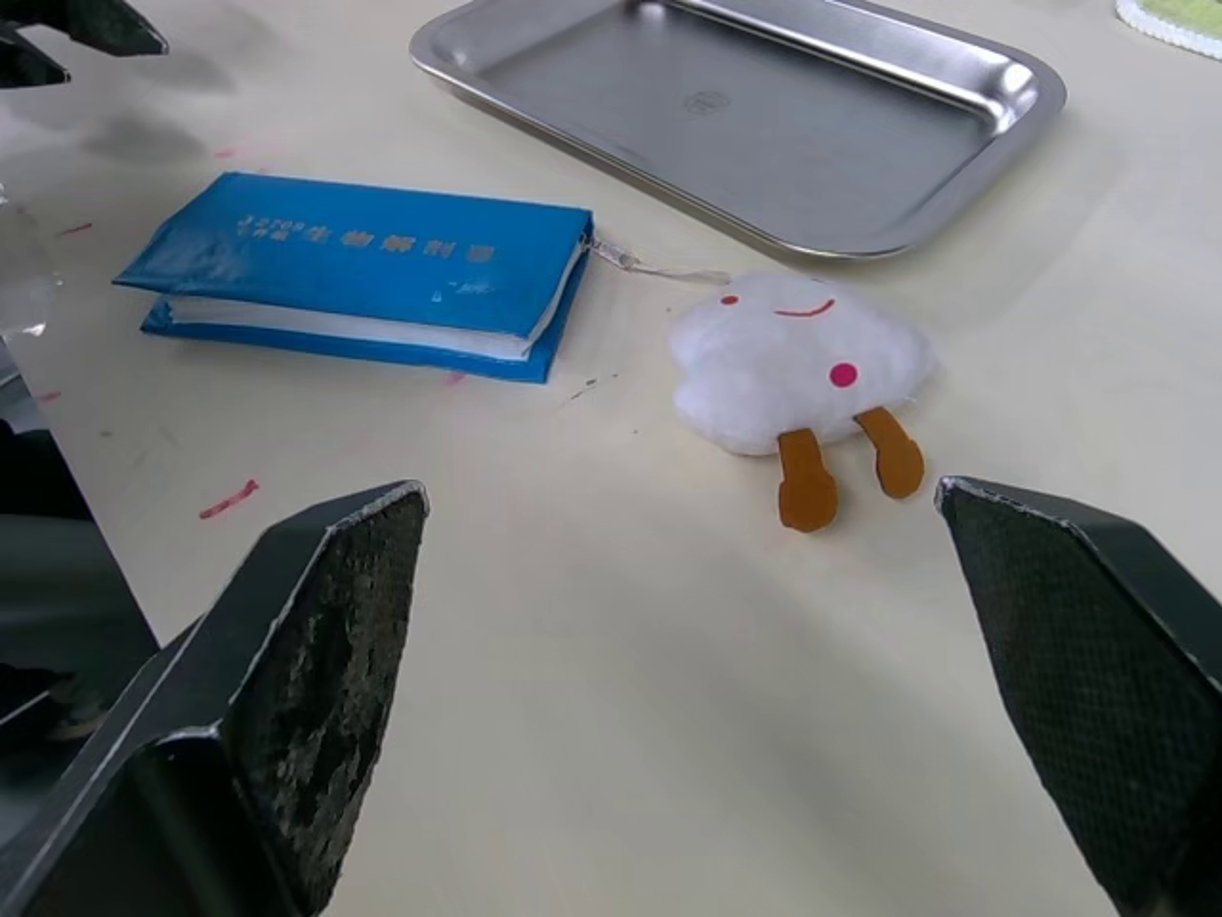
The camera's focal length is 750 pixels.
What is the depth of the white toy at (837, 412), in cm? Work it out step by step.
True size ≈ 9.6 cm
Opposite edges: (722, 290), (912, 491)
Apparent size = sqrt((912 - 722)^2 + (491 - 290)^2) = 277 px
Distance = focal length * true size / apparent size = 750 * 9.6 / 277 = 26.0 cm
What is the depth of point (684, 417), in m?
0.26
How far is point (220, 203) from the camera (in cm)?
31.2
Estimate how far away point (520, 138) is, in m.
0.38
